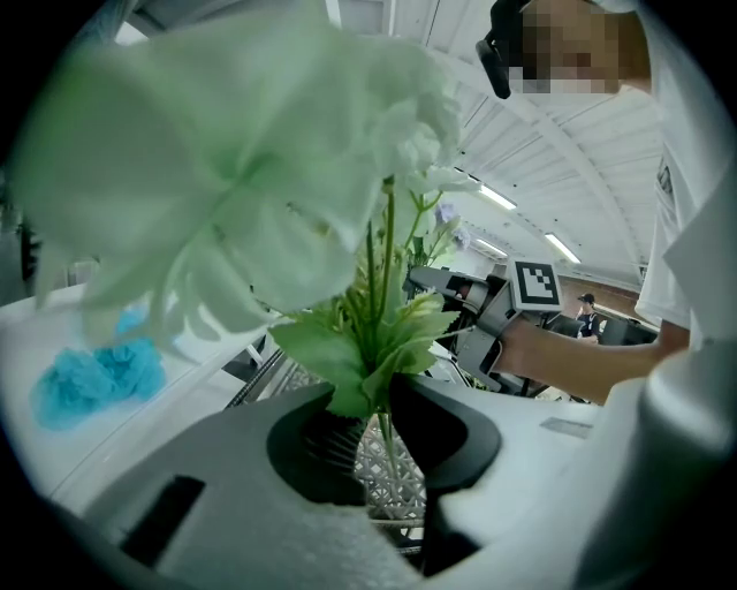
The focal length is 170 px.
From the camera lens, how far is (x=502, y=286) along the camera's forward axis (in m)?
0.176

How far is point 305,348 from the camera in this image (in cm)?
8.2

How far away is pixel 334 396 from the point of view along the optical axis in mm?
78

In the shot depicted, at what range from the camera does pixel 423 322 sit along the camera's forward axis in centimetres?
9.6

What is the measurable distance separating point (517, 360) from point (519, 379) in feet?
0.119

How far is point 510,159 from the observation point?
1640mm

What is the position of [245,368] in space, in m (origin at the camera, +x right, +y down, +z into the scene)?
(-0.744, 0.432, 0.839)

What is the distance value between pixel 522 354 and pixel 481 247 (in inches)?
183.23

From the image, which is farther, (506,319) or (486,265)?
(486,265)

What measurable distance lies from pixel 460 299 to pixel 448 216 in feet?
0.386

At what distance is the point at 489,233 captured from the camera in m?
3.809

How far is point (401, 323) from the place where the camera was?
3.80 inches

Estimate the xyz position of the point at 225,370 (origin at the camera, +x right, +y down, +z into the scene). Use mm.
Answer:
(-804, 415, 732)

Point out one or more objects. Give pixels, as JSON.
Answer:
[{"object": "pale blooms", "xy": [229, 173]}, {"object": "stems", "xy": [386, 277]}]

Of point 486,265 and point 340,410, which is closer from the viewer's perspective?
point 340,410

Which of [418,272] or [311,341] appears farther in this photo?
[418,272]

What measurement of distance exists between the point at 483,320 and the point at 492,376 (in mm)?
76

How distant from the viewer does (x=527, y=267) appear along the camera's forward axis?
16.5 centimetres
